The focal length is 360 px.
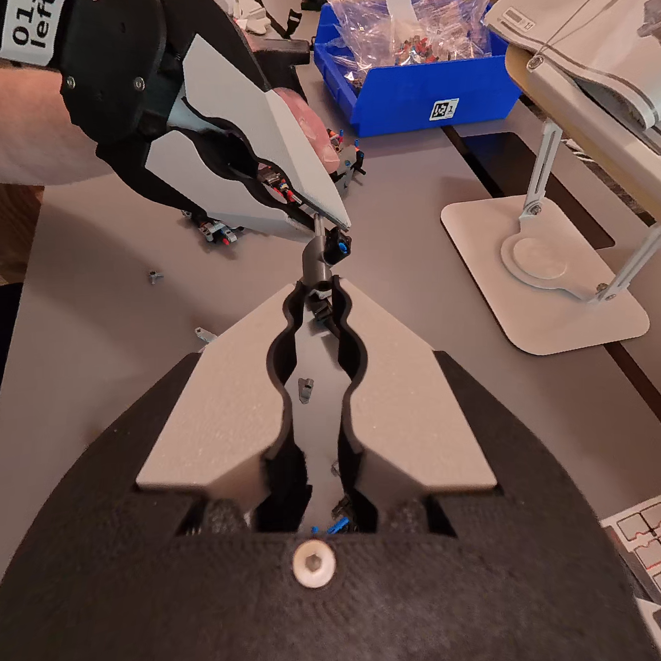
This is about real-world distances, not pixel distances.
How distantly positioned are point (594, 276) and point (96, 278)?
563 mm

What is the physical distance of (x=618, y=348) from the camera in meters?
0.38

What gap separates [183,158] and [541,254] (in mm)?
414

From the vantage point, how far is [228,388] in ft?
0.27

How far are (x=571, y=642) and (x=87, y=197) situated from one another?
1.849 feet

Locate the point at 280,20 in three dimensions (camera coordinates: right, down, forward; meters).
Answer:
(-0.112, -0.686, 0.761)

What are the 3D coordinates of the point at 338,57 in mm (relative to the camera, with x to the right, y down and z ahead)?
(12, -463, 588)

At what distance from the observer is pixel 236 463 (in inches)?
2.63

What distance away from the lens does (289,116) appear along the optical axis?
0.490 ft

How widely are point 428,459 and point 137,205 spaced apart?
0.49 meters

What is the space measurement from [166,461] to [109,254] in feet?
1.36

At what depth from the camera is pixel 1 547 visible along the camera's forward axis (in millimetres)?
258

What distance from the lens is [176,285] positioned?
1.259 ft

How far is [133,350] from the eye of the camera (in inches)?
13.50

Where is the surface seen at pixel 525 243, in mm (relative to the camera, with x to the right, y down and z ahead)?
(234, -105, 435)

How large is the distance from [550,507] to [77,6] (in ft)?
0.82

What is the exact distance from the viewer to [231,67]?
0.479 ft

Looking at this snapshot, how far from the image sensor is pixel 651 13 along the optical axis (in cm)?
25.8
